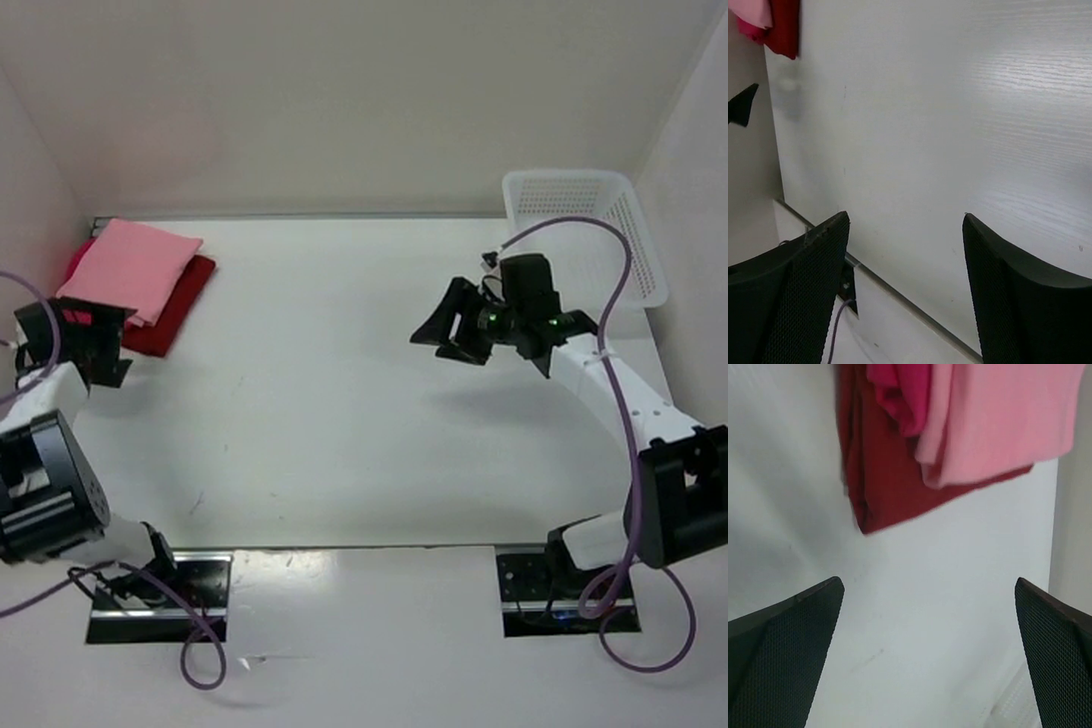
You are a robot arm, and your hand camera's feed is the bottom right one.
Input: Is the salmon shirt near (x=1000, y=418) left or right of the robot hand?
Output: right
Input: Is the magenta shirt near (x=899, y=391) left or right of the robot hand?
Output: left
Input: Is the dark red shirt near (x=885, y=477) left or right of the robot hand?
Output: left
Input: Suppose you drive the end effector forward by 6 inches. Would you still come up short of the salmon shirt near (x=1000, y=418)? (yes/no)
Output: No.
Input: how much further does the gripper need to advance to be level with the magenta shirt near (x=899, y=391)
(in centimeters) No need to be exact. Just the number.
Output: 9
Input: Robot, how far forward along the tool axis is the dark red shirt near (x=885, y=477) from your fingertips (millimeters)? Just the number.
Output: 81
